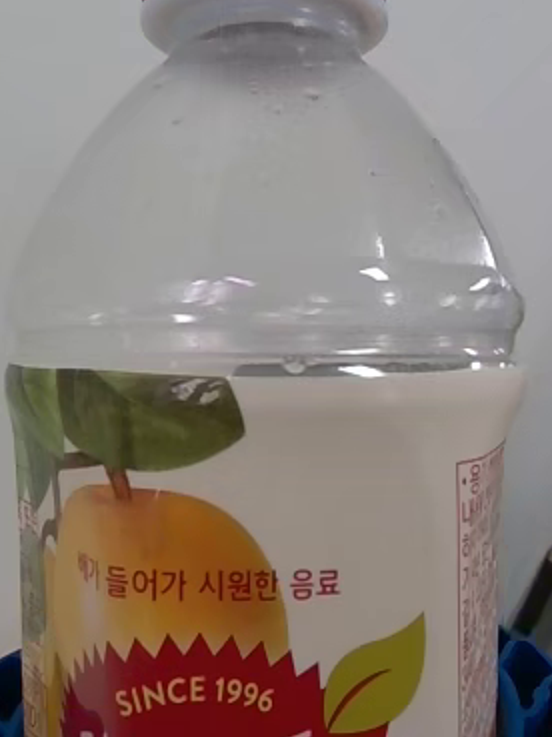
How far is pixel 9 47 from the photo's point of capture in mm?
297

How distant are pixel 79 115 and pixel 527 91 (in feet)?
1.38

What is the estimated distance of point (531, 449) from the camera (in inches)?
41.23

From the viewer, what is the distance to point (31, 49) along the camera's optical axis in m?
0.30

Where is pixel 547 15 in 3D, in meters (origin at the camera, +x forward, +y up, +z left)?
(0.592, 0.265, -0.203)

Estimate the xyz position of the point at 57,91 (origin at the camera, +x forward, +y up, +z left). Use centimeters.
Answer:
(31.3, 11.0, 8.7)

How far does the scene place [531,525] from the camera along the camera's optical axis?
1.23 metres

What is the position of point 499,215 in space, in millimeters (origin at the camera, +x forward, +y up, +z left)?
(669, 130, -189)

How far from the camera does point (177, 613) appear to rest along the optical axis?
0.243 feet

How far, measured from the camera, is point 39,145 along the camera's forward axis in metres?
0.32

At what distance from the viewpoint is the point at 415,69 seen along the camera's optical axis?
0.49 m

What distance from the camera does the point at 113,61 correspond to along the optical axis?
326 mm

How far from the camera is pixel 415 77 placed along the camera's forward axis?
0.49 metres
